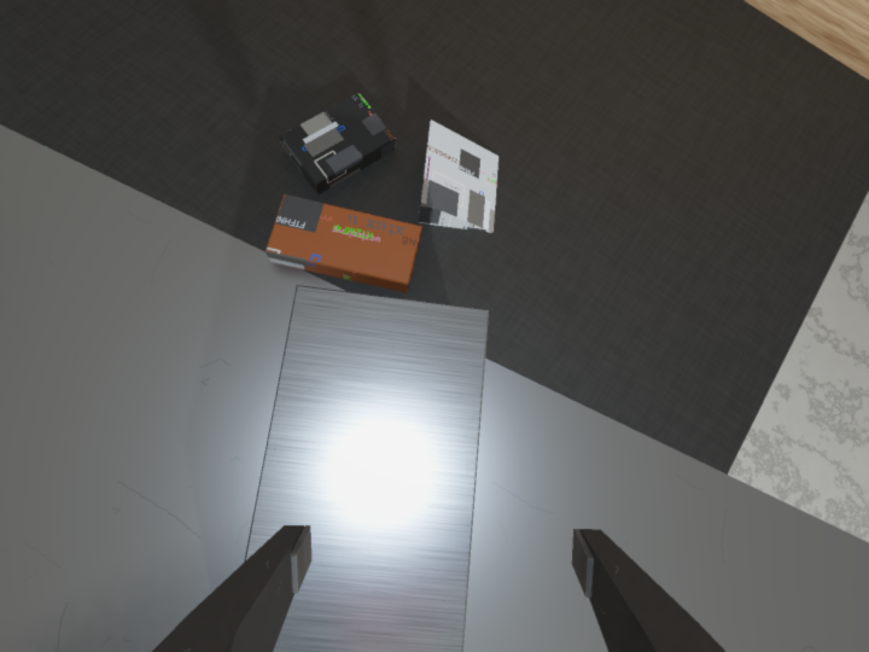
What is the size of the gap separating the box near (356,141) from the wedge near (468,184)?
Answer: 21 mm
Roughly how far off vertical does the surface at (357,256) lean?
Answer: 90°
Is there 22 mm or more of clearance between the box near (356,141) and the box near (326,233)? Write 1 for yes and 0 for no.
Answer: 0
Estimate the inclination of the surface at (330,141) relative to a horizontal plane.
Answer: 0°
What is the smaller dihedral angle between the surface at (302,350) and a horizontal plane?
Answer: 0°
